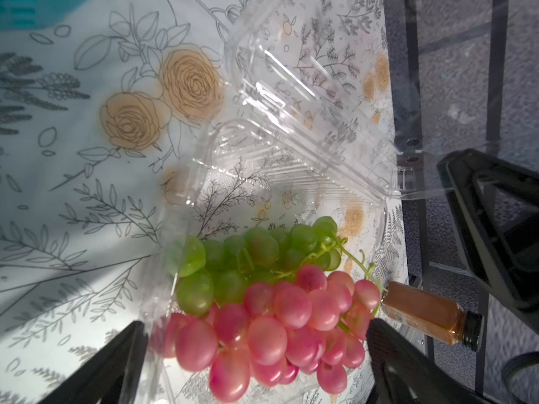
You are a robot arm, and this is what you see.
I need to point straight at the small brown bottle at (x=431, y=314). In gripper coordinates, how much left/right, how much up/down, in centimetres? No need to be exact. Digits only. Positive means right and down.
[+23, +17]

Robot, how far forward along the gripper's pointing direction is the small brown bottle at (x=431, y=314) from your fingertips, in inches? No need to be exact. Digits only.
5

